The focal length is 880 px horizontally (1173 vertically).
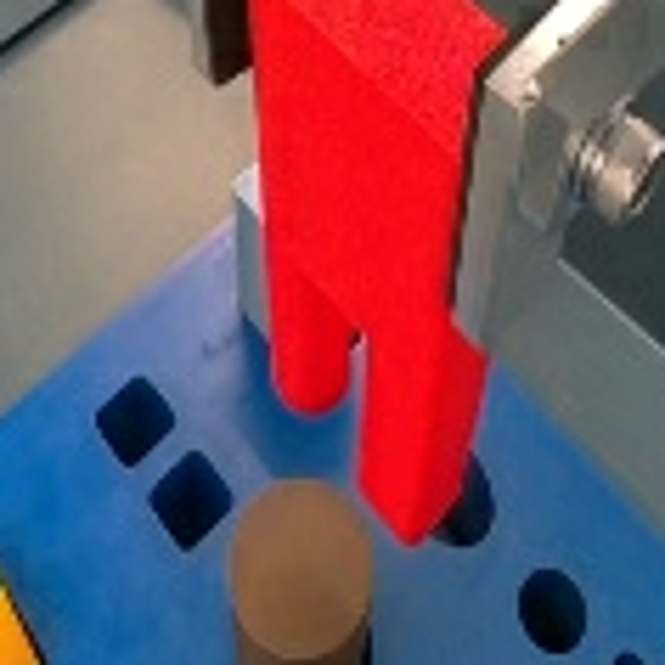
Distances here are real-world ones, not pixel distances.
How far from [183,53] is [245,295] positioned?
0.183 meters

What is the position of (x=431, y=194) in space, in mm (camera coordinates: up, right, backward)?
(15, 15, -131)

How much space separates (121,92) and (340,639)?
29.7cm

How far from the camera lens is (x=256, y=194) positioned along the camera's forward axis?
30.0 cm

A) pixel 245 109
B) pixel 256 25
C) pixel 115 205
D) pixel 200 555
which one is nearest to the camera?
pixel 256 25

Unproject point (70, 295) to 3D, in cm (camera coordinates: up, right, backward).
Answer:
(1.3, -12.0, -40.1)

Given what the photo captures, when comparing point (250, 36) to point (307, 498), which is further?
point (307, 498)

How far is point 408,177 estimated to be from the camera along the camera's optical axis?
13.3cm

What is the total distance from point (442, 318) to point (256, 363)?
189 mm

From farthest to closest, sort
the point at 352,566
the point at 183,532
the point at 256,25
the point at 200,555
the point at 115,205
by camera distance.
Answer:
the point at 115,205 > the point at 183,532 > the point at 200,555 > the point at 352,566 > the point at 256,25

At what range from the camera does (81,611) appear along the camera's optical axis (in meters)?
0.284

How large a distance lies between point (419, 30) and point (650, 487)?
0.278m

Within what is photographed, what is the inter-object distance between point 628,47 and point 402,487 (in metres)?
0.100

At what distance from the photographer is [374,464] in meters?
0.195

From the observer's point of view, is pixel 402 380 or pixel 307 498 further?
pixel 307 498

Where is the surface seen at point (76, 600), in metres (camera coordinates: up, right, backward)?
(-0.066, -0.084, -0.286)

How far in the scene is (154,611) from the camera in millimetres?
285

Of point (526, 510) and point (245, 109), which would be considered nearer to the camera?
point (526, 510)

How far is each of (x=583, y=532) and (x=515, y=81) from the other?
222 millimetres

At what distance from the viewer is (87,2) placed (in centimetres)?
49.0

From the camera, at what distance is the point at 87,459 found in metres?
0.309

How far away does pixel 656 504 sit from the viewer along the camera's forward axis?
36.5 cm

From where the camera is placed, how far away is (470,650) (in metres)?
0.283
